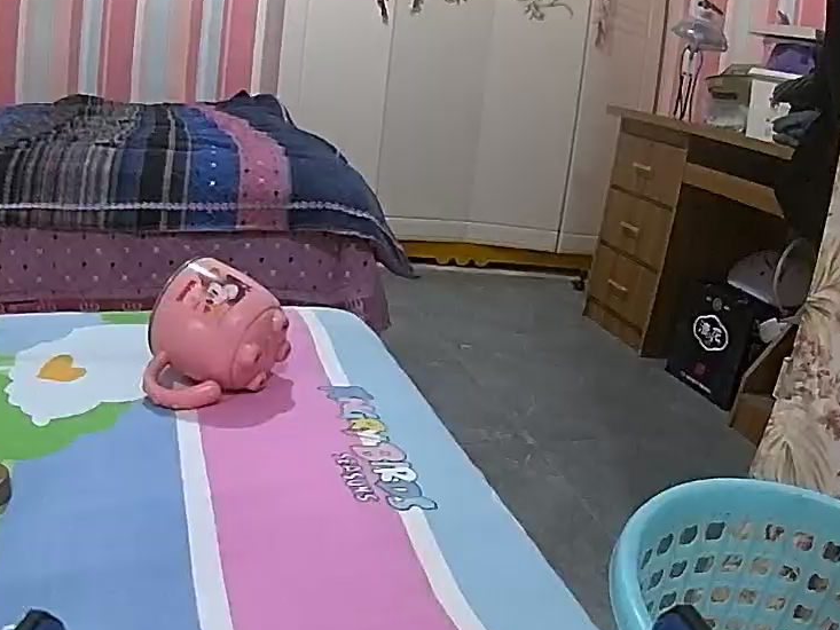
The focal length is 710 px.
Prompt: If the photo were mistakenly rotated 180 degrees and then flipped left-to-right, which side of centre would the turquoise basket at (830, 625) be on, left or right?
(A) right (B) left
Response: A

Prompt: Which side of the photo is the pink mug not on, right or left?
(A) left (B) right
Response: B

